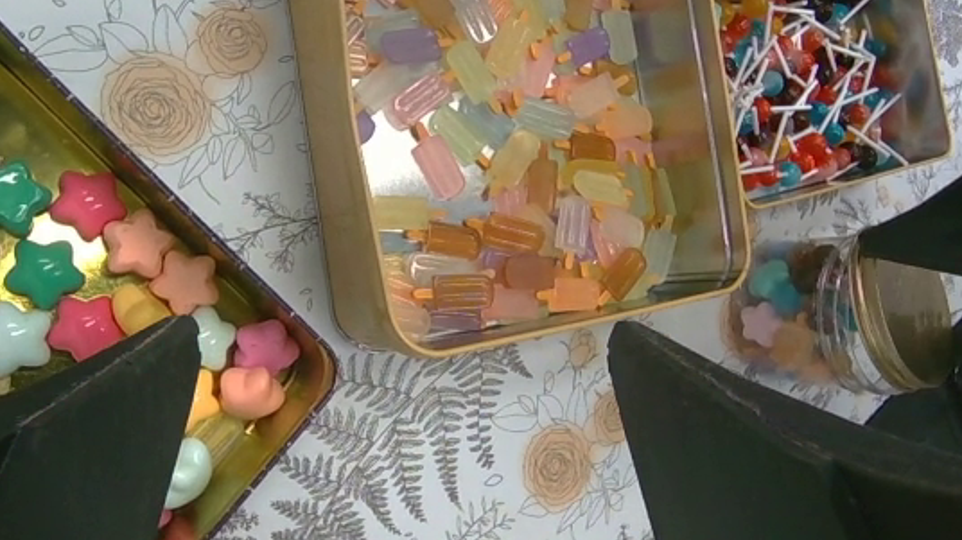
Prompt: How far away does the jar sit from the point where this was shot? No need to be exact.
Response: approximately 14 in

Prompt: Width of the jar please. No need to be exact.
Response: approximately 3 in

Prompt: depth from camera for the lid
No need to be exact.
Response: approximately 13 in

